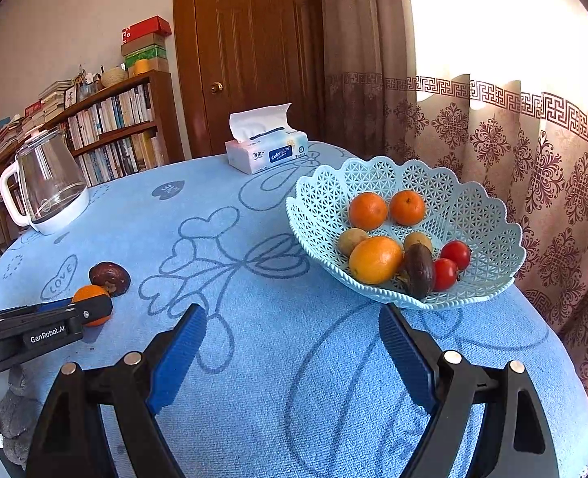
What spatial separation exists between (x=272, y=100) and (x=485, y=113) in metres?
1.12

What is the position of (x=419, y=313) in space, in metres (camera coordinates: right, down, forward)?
(0.097, 0.057, 0.168)

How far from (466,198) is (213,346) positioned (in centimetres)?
28.5

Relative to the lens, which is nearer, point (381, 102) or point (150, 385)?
point (150, 385)

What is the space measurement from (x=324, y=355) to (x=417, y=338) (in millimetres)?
85

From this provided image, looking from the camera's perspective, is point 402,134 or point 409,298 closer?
point 409,298

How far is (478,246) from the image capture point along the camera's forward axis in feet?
0.64

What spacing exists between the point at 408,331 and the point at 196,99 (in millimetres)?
1477

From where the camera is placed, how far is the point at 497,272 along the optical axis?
14.9cm

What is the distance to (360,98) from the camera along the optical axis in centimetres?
89.0

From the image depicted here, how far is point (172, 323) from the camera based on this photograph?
174 millimetres

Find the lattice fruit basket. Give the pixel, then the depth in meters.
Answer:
(485, 218), 0.203 meters

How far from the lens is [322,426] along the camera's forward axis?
0.361 ft

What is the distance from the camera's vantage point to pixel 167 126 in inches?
42.30

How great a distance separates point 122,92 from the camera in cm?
91.8

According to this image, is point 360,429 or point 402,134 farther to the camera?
point 402,134

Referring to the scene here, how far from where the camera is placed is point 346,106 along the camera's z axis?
0.94 m

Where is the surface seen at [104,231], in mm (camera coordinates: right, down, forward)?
(-277, -11, 290)
